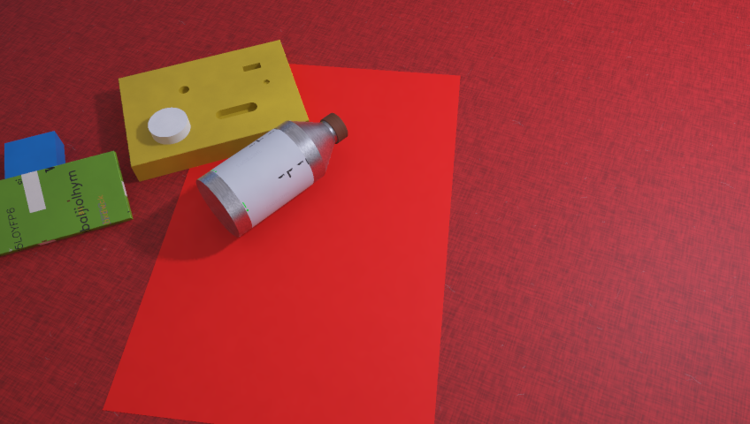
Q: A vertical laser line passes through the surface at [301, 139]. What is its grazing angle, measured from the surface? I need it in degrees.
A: Approx. 71 degrees
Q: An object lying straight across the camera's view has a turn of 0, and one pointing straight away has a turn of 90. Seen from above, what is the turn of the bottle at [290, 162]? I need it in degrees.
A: Approx. 42 degrees
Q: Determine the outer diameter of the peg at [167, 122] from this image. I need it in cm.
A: Approx. 4.1 centimeters
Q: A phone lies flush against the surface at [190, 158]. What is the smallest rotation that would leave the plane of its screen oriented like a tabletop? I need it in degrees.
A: Approx. 90 degrees
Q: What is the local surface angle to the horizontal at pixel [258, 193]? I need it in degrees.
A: Approx. 52 degrees
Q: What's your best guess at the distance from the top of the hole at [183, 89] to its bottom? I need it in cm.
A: Approx. 0.7 centimeters
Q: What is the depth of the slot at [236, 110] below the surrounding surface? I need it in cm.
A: Approx. 0.9 centimeters
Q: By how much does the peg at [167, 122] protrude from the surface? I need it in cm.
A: Approx. 1.2 centimeters
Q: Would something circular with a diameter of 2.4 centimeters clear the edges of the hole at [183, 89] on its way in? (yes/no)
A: No
